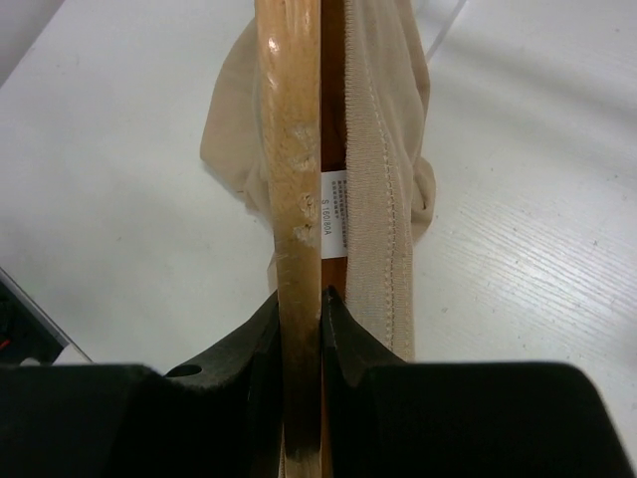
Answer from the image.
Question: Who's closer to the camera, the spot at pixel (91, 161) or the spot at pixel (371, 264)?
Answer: spot at pixel (371, 264)

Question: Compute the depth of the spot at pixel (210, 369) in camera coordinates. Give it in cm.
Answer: 7.2

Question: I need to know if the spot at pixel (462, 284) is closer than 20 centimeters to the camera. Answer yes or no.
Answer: No.

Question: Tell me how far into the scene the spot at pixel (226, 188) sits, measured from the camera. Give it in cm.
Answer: 41.1

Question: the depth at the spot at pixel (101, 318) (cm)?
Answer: 41.6

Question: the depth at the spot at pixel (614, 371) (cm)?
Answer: 28.7

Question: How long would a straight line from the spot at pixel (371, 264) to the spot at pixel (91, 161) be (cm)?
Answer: 44.8

